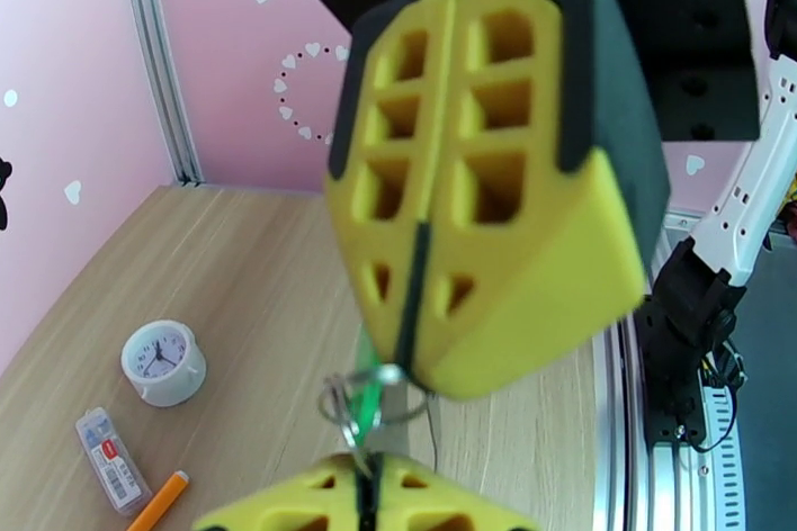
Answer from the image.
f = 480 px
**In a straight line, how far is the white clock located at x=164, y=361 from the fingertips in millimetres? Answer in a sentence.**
Distance from the claw tips to the white clock located at x=164, y=361 is estimated at 421 mm.

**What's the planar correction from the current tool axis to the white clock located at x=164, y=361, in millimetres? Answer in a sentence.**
To center the white clock located at x=164, y=361 on the tool axis, the gripper moves 210 mm left and 233 mm down.

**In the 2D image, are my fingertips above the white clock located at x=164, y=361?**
No.

